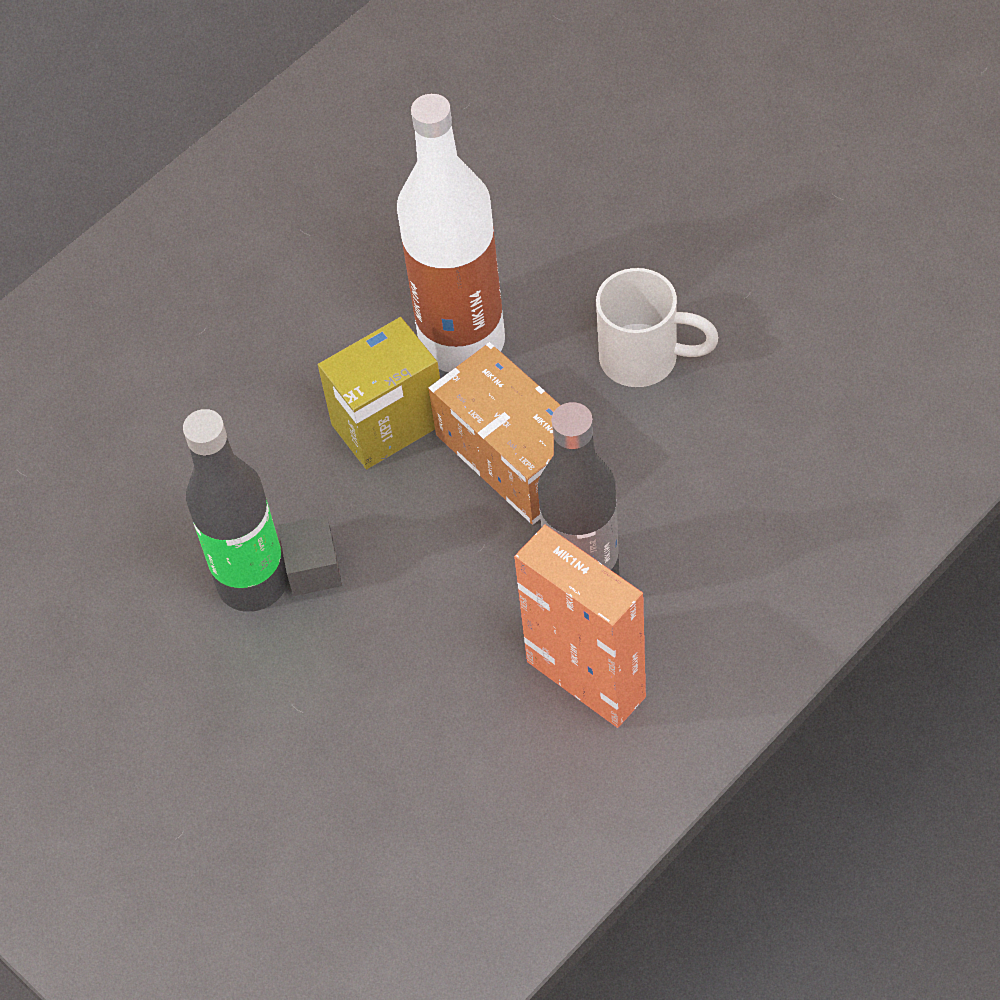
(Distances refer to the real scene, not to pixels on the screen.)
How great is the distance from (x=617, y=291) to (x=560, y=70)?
31.6 cm

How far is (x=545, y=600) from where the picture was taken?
5.635ft

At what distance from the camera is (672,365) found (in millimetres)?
1977

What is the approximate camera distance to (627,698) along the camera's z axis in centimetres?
178.2

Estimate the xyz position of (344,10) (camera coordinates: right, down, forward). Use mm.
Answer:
(-210, -662, 3096)

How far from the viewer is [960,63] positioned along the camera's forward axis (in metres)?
2.143

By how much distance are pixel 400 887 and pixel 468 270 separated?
19.81 inches

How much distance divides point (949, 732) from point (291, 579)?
916 millimetres

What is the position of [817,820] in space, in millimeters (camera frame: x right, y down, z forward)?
(337, 340, 2433)

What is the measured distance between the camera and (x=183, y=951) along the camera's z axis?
1.731 meters

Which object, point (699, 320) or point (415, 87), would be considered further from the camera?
point (415, 87)

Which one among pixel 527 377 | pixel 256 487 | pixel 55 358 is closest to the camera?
pixel 256 487

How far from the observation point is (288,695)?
1.840m

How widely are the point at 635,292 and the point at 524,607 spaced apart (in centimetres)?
34.7

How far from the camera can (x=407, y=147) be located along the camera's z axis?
84.01 inches

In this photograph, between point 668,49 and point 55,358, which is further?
point 668,49

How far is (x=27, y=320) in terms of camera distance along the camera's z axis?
205.6 cm
